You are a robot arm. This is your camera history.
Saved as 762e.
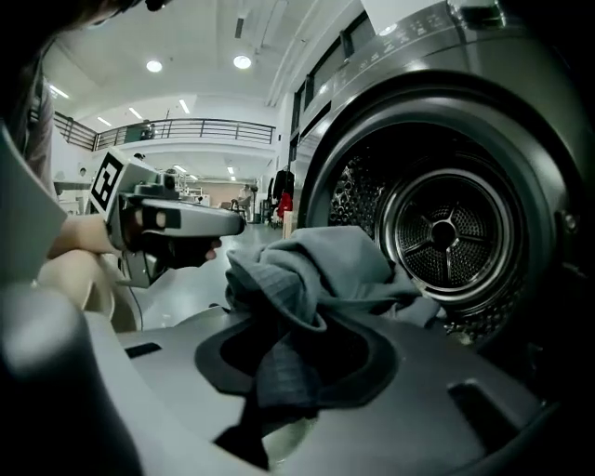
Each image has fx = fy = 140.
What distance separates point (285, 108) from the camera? 363 cm.
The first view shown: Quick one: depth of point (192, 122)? It's about 342 cm away.
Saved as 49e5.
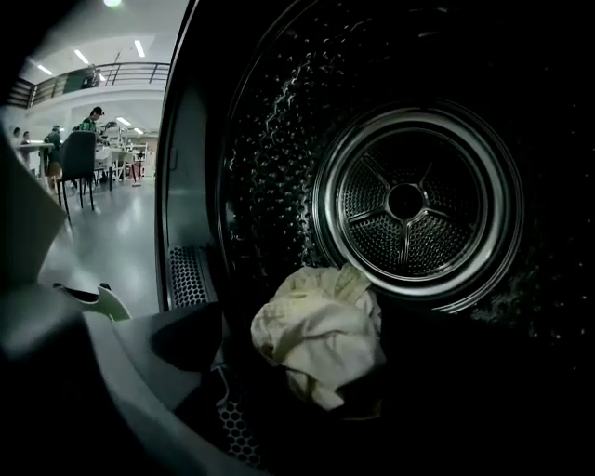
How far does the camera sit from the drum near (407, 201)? The drum near (407, 201) sits about 30 cm away.
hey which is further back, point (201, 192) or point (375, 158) My answer is point (375, 158).
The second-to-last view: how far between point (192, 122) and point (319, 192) It's about 614 cm.
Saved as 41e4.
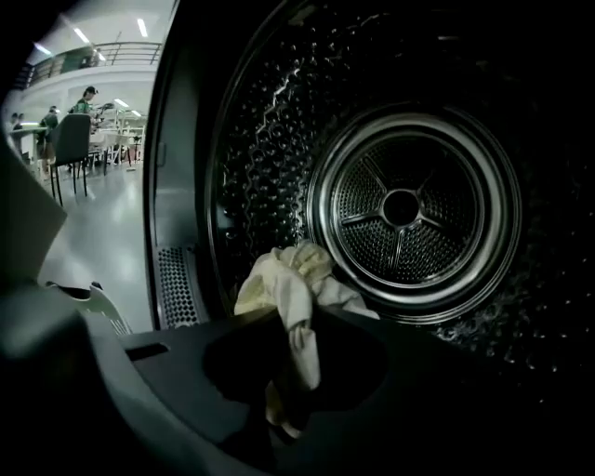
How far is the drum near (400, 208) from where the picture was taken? It's 31 cm away.
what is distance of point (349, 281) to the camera Looks like 41 cm.
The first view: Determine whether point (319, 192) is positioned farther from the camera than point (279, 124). nope
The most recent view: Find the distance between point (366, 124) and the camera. Around 31 cm.
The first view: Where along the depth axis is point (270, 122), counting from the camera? About 450 cm.
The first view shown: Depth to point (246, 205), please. Estimated at 334 cm.
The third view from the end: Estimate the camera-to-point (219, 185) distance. It's 542 cm away.
